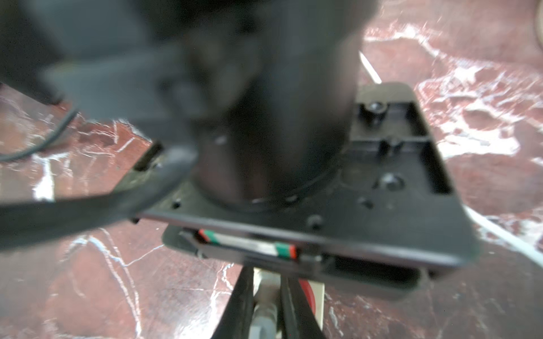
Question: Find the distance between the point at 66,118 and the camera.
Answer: 22.3 centimeters

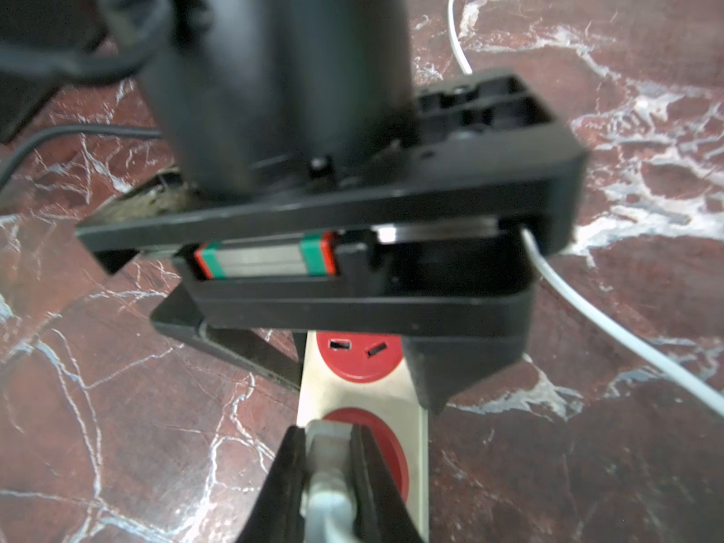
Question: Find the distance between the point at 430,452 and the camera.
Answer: 13.4 centimeters

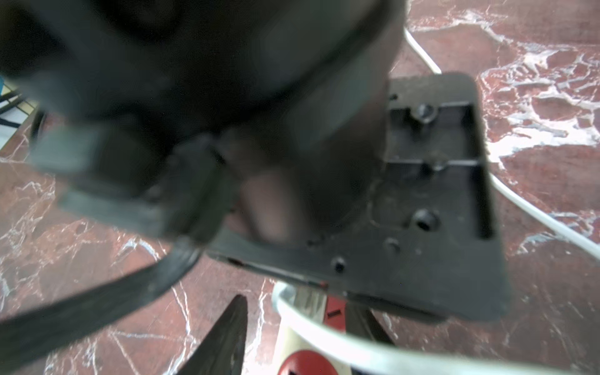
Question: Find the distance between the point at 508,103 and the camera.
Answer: 16.4 centimeters

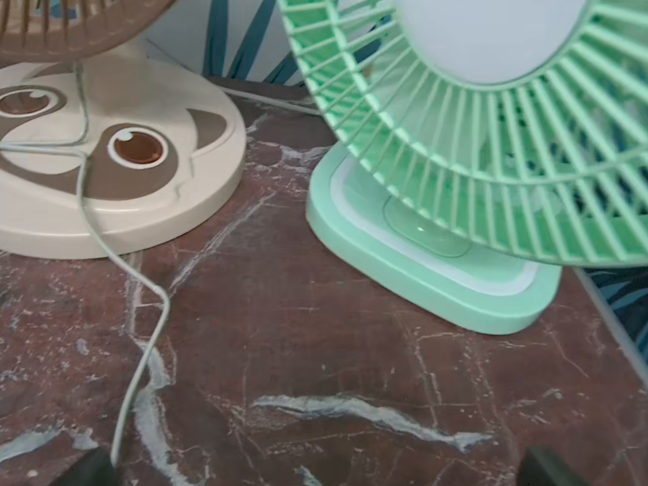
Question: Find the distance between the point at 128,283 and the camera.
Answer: 25.3 centimeters

